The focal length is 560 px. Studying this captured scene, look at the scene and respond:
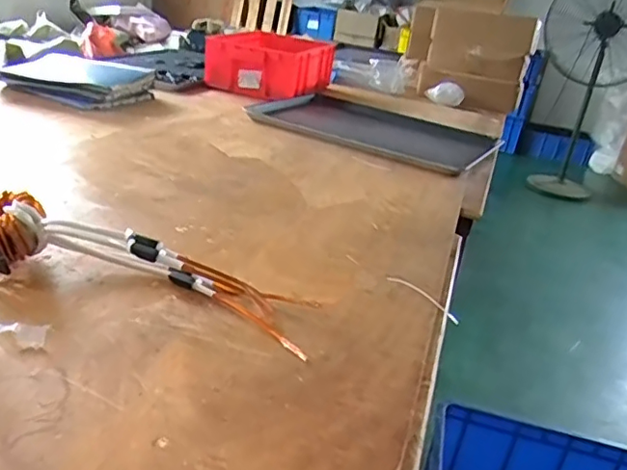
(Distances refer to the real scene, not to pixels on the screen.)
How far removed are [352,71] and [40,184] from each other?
1502 millimetres

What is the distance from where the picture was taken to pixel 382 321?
25.89 inches

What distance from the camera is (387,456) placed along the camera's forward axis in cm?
47.7

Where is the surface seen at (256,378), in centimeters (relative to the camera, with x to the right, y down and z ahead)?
(-5.5, 13.9, 54.3)

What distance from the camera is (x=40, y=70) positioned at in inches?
54.61

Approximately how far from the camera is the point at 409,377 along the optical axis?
1.884 ft

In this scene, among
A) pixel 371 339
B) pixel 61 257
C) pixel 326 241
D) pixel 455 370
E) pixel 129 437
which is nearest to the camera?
pixel 129 437

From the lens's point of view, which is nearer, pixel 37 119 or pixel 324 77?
pixel 37 119

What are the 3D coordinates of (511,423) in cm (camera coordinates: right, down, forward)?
(43.8, 41.6, 124.2)

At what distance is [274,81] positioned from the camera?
1.601 meters

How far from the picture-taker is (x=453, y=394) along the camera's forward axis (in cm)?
172.3

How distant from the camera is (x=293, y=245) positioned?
2.636 feet

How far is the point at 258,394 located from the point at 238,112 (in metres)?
1.000

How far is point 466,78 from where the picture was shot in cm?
206.5

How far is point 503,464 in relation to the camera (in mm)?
1284

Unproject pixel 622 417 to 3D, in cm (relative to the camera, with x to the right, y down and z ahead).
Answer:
(90.1, 53.2, 163.9)

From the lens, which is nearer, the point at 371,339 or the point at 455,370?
the point at 371,339

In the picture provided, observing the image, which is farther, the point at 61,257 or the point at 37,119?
the point at 37,119

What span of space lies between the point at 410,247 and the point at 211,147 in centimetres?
51.1

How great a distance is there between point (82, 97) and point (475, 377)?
133.5 centimetres

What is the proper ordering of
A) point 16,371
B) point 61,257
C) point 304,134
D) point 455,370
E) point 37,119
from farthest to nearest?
point 455,370 > point 304,134 > point 37,119 > point 61,257 > point 16,371

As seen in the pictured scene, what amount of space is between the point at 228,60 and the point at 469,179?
0.793 metres

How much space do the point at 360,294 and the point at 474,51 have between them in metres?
1.476
